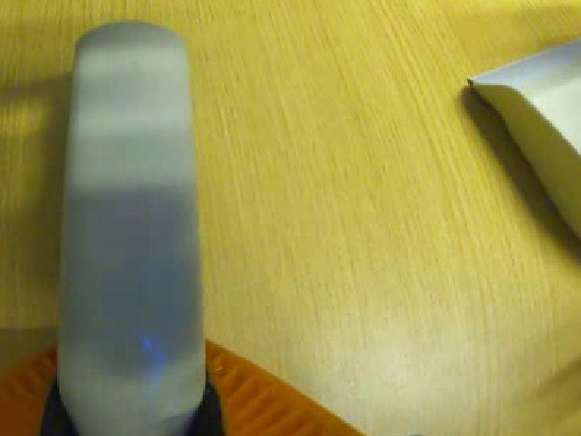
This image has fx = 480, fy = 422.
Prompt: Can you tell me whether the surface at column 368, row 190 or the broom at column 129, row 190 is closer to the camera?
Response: broom at column 129, row 190

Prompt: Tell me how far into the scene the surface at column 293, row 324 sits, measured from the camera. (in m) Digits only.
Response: 0.163

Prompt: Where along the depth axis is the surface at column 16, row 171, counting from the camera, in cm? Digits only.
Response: 15.6

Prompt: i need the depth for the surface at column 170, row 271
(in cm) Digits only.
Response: 11.3

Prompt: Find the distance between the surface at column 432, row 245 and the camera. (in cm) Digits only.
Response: 18.2

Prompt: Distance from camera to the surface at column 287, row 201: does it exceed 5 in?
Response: Yes.

